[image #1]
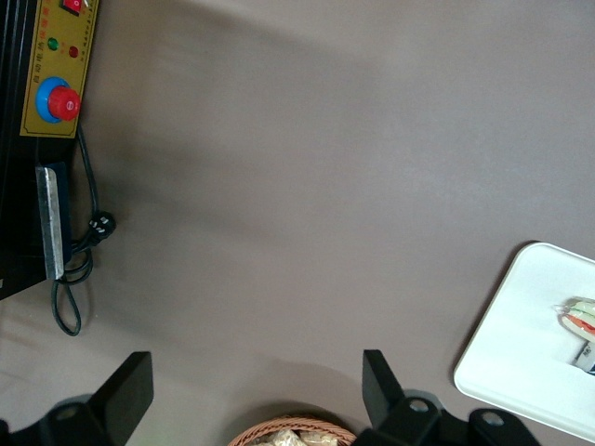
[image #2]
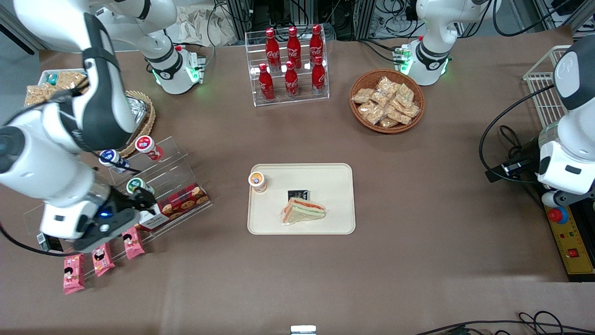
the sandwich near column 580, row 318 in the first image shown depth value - 51 centimeters
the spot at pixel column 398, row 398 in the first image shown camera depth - 10 centimeters
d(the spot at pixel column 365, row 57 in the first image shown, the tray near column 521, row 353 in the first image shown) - 49 centimeters
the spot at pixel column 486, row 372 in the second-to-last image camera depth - 55 centimeters
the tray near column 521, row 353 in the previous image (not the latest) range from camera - 54 centimeters
